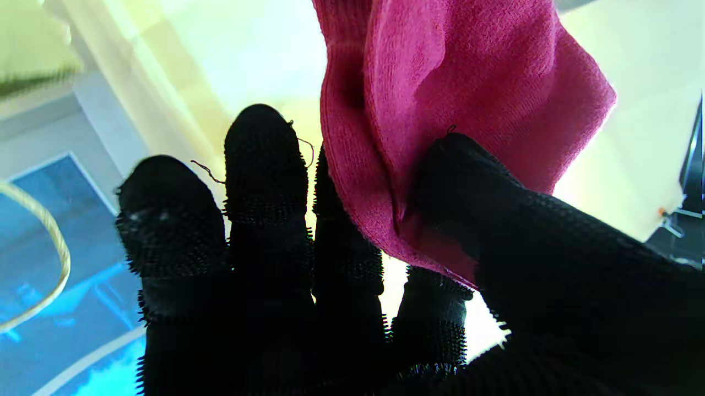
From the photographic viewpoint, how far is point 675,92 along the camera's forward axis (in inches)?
30.01

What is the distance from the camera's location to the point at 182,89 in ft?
1.188

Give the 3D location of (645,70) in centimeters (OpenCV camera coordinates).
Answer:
(71.9, -31.7, 71.3)

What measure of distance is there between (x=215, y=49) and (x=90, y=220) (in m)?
0.248

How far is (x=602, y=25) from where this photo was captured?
64.2 cm

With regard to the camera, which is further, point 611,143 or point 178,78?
point 611,143

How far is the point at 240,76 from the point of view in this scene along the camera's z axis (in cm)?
39.2

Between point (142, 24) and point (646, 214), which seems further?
point (646, 214)

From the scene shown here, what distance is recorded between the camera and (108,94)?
329 millimetres

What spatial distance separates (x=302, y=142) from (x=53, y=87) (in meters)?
0.271

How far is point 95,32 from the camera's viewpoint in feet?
1.105

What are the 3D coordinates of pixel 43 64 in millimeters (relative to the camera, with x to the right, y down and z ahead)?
(-317, -144, 307)

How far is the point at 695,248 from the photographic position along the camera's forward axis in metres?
2.389

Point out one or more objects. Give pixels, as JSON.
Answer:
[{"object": "sock", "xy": [468, 82]}]

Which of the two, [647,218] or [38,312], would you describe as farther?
[647,218]

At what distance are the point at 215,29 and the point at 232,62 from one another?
45 mm

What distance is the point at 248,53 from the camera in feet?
1.303

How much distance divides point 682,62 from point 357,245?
1.095 meters
